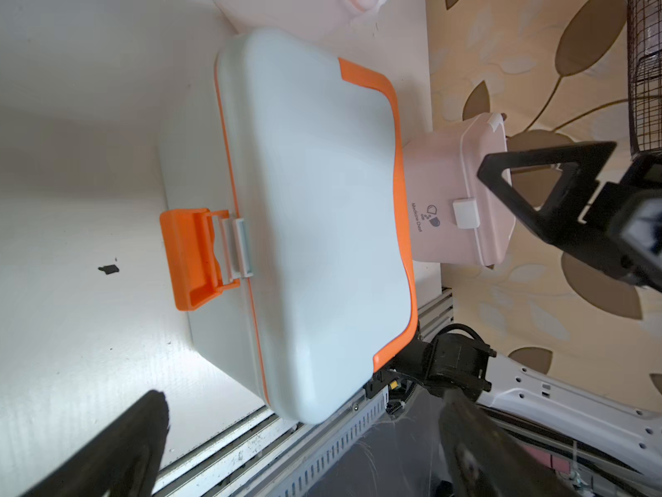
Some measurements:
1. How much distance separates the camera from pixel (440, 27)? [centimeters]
70.4
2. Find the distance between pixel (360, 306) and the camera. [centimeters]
19.4
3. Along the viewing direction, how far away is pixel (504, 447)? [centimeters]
7.3
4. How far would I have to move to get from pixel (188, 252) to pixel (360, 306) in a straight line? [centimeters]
11.5
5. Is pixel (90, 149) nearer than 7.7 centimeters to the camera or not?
No
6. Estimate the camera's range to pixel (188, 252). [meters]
0.135
